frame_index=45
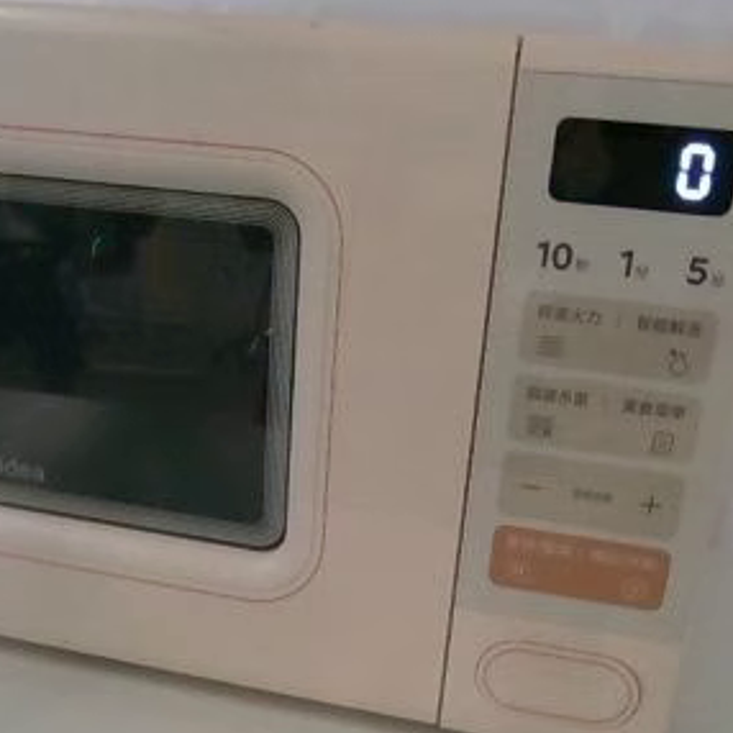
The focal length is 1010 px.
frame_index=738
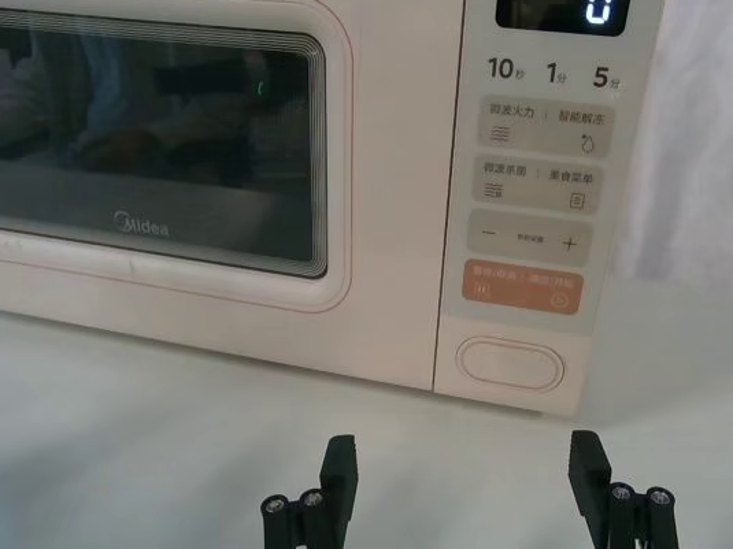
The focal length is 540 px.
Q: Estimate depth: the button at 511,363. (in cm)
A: 29.1 cm or so.
